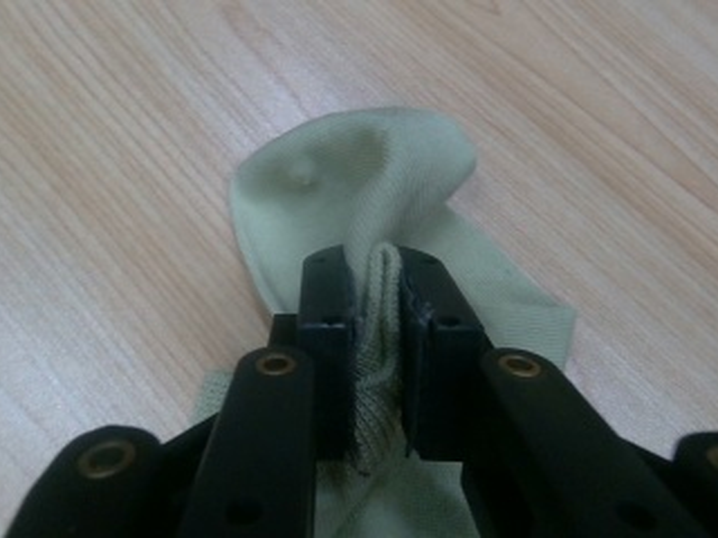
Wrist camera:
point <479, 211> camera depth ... 12 centimeters.
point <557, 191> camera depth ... 13 centimeters.
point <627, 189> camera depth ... 13 centimeters.
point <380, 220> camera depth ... 10 centimeters.
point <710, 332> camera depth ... 13 centimeters.
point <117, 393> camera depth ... 10 centimeters.
